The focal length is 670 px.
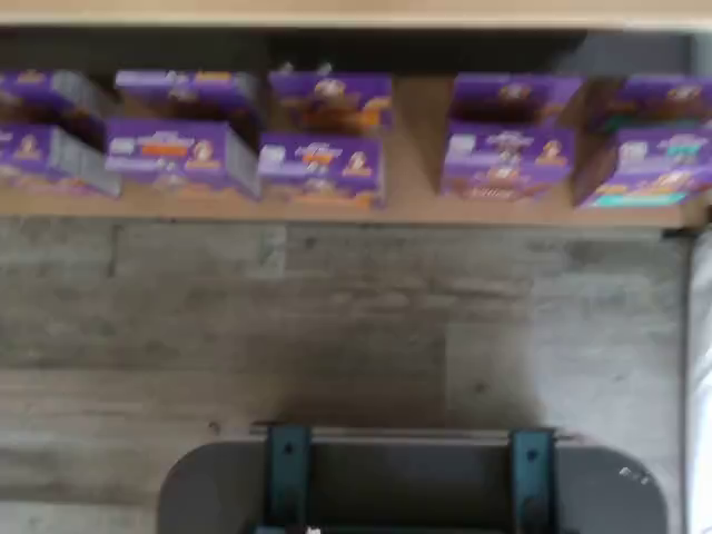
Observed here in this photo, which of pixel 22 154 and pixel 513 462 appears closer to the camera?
pixel 513 462

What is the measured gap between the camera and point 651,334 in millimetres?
983

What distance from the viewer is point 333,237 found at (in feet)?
3.369

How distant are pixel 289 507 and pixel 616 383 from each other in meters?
0.562

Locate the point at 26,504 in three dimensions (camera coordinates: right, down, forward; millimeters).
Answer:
(-522, 346, 1038)

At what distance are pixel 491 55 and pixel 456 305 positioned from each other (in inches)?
27.49

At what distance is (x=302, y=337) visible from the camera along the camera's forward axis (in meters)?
1.022

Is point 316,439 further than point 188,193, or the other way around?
point 188,193

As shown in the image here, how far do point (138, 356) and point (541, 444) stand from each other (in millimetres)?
655

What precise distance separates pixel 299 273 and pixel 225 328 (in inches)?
5.64

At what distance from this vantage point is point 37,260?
3.471ft

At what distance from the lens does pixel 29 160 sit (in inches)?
30.69

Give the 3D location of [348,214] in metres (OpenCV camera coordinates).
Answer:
(-0.024, -0.093, 0.954)

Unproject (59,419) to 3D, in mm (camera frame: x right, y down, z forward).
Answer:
(-472, 217, 1043)

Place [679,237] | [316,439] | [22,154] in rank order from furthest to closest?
1. [679,237]
2. [22,154]
3. [316,439]

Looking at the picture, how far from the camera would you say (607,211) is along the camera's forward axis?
92.6 cm

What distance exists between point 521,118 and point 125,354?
2.229 ft

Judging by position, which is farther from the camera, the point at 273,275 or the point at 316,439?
the point at 273,275

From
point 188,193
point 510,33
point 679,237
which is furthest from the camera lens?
point 679,237

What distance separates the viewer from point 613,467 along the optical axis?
2.163ft

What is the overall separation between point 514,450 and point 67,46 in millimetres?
502

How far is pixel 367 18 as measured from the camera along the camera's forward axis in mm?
297

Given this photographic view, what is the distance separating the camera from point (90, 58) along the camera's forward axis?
351 millimetres
